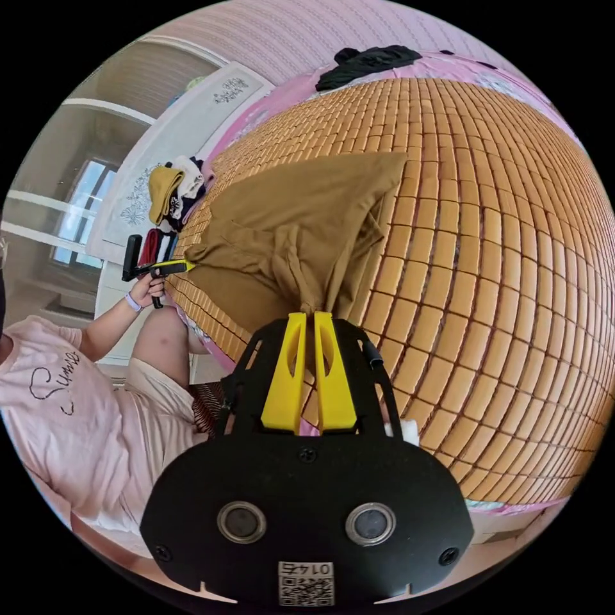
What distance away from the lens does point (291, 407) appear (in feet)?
0.205

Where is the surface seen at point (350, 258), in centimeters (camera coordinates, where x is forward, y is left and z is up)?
(16.4, -4.0, 5.2)

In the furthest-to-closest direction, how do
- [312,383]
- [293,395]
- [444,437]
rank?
[312,383] → [444,437] → [293,395]

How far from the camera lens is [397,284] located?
0.468 ft

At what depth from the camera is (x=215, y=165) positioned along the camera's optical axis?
1.989 feet

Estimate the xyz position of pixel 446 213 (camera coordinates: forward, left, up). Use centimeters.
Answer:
(12.2, -12.9, 9.2)

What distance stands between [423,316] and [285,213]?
20.2cm

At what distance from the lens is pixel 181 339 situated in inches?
17.91

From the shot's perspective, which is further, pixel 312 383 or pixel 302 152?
pixel 302 152

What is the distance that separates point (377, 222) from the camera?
6.19 inches

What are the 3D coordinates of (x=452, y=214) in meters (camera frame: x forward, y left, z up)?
(0.118, -0.133, 0.091)

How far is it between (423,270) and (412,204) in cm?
7.4

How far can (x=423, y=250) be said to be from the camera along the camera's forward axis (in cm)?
13.3

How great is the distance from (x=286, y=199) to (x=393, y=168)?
5.78 inches

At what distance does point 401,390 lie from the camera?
0.125 m

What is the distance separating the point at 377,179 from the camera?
6.14 inches

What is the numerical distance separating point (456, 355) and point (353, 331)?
3.56 inches

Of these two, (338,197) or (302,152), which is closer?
(338,197)

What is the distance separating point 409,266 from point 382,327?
0.192 ft

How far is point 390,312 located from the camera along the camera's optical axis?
143 mm

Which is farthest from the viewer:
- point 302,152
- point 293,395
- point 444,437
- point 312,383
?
point 302,152

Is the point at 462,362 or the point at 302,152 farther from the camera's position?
the point at 302,152
